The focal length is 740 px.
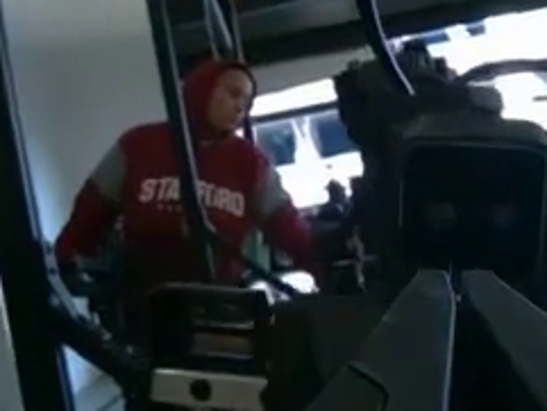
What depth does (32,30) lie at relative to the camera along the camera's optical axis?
4.134m

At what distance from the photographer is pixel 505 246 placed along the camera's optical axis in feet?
0.676

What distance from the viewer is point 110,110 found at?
13.433ft

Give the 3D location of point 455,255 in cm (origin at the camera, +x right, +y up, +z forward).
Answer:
(5.3, -1.4, 21.0)

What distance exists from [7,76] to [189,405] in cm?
58.8

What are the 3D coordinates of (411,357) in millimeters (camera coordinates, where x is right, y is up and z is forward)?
(14, -16, 76)

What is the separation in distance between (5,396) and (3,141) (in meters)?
3.395

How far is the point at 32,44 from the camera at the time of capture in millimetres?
4115

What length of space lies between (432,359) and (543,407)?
1.3 centimetres

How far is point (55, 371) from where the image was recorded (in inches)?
28.57

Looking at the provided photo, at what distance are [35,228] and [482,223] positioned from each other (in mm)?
590

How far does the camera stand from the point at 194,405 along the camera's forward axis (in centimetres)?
21.6

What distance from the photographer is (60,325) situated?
72.3cm

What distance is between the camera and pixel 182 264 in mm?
2057

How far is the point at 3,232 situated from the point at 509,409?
0.701m

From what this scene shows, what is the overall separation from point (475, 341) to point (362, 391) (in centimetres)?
2.4

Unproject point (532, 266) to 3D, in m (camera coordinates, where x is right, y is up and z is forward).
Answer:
(0.075, -0.018, 0.206)

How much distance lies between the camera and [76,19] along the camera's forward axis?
4178 mm
